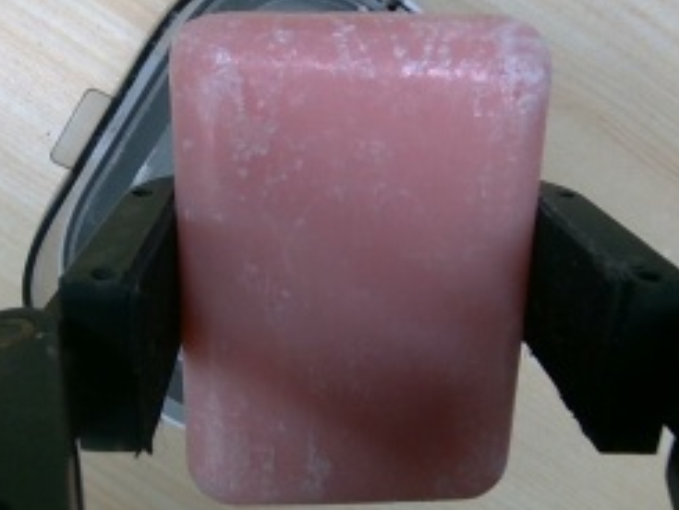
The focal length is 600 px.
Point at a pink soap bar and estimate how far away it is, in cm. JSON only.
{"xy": [358, 120], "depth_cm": 7.7}
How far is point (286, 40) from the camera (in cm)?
7.6
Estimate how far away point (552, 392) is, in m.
0.213
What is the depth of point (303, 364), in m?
0.086
